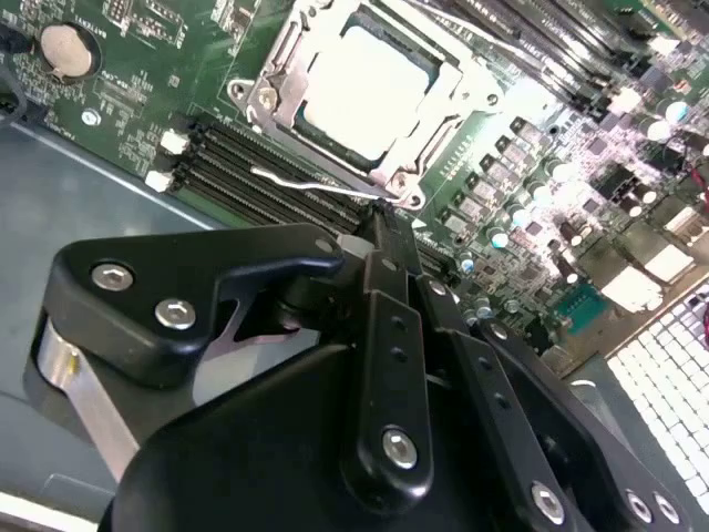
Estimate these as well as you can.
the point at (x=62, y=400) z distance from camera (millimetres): 81
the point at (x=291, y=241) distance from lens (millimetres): 110
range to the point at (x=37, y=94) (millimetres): 194
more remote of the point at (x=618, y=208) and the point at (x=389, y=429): point at (x=618, y=208)
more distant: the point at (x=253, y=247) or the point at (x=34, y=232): point at (x=34, y=232)
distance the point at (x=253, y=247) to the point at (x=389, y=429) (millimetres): 52
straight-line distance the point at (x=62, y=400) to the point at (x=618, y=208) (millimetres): 232
